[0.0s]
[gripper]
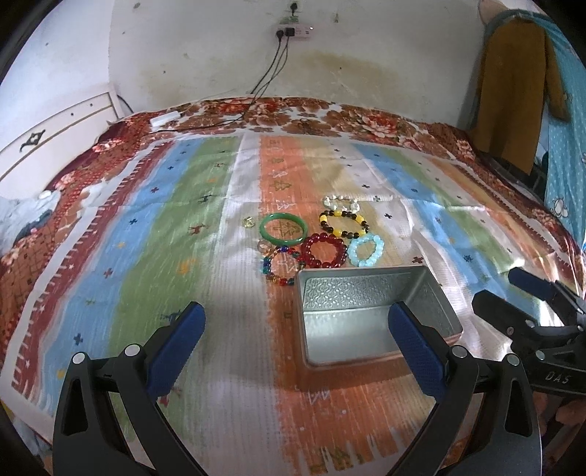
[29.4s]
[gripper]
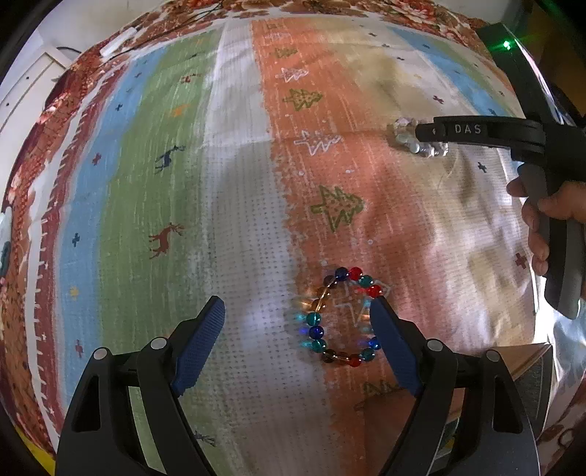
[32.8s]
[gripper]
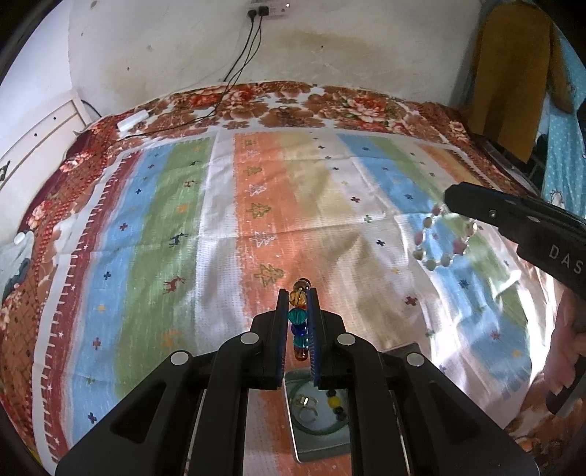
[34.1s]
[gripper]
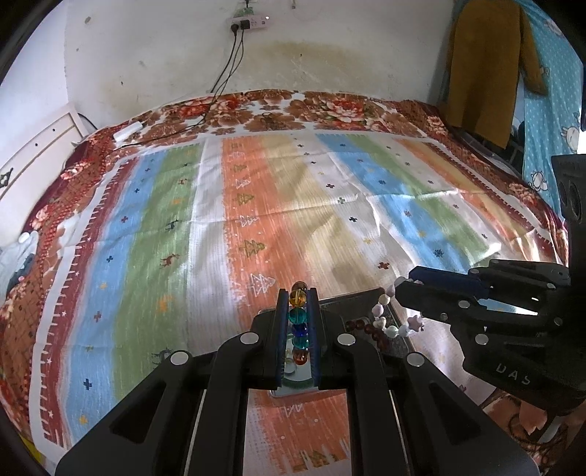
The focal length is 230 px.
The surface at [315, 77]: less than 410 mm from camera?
No

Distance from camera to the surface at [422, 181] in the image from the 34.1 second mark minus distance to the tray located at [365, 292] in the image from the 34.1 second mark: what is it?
326 mm farther.

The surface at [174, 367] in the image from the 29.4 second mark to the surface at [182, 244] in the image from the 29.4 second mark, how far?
My estimate is 111 mm.

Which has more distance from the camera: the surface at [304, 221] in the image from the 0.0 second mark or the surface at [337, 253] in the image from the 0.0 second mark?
The surface at [304, 221] in the image from the 0.0 second mark lies farther out.

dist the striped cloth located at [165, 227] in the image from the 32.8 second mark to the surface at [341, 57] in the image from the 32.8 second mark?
~996 mm

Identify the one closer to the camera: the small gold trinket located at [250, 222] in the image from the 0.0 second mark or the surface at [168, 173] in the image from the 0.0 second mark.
It looks like the small gold trinket located at [250, 222] in the image from the 0.0 second mark is nearer.

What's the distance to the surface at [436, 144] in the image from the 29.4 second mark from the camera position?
I'd say 186 mm.

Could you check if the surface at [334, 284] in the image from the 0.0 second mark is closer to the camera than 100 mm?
No

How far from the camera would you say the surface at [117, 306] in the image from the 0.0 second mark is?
Roughly 199 mm from the viewpoint.

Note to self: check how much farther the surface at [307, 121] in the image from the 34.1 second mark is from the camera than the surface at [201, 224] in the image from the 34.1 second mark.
The surface at [307, 121] in the image from the 34.1 second mark sits 422 mm further back.

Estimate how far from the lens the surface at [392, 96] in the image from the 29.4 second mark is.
211 mm from the camera.

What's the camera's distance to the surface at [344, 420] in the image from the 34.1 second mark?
Approximately 177 mm.

